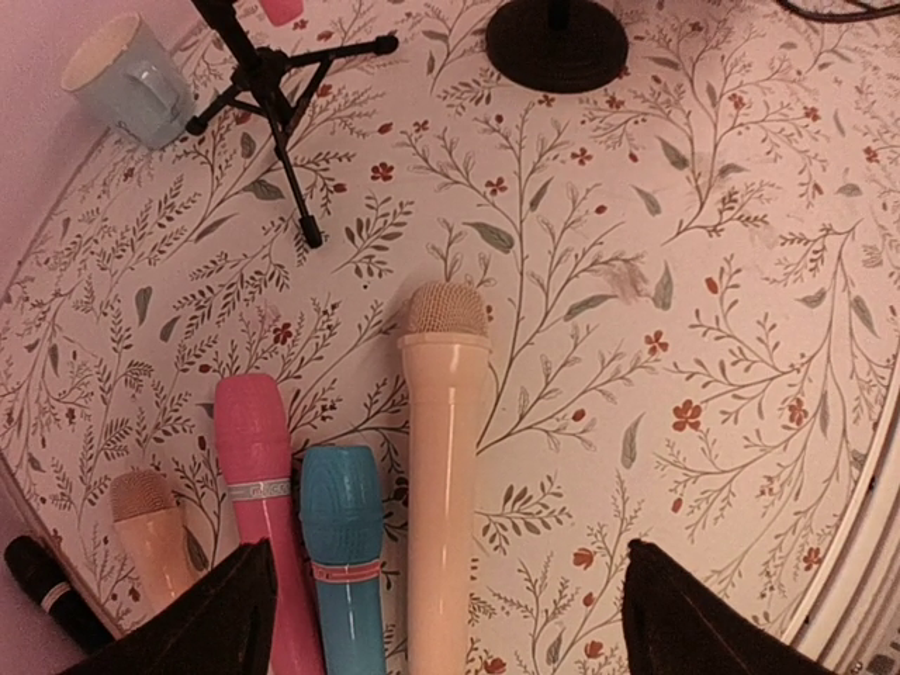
Prompt: Would nudging the camera leftward bring the pale blue mug closer to the middle of the view?
Response: yes

Prompt: Tap the pale blue mug on its left side, camera view. Does the pale blue mug end up closer or farther, relative to the blue plastic microphone at (342, 516)?
Response: closer

Prompt: Which side of the short beige microphone at (148, 521) needs a block so the blue plastic microphone at (342, 516) can't slide sideways into it, right or left, from the camera's view?
Response: right

Prompt: If you faced the camera, which of your ears, left or right, would be farther from the short beige microphone at (148, 521)?
Response: left

Prompt: Suppose the wrist-camera picture is spun 180 degrees. Of the pale blue mug or the short beige microphone at (148, 521), which ends up closer to the image's top?
Response: the short beige microphone

Prompt: If the photo were read like a map with north at the top, which of the blue plastic microphone at (342, 516) or the pale blue mug would be further north?
Response: the pale blue mug

